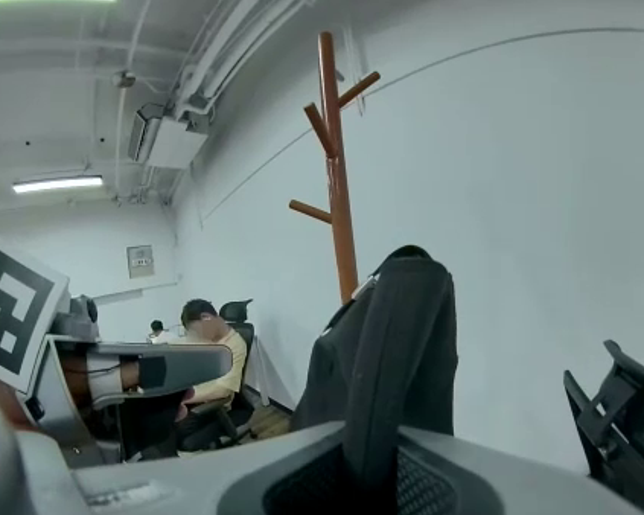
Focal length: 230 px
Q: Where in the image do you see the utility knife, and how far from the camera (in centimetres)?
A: I can't answer that: there isn't a utility knife in the photo.
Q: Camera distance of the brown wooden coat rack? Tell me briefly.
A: In camera coordinates, the brown wooden coat rack has a depth of 37 centimeters.
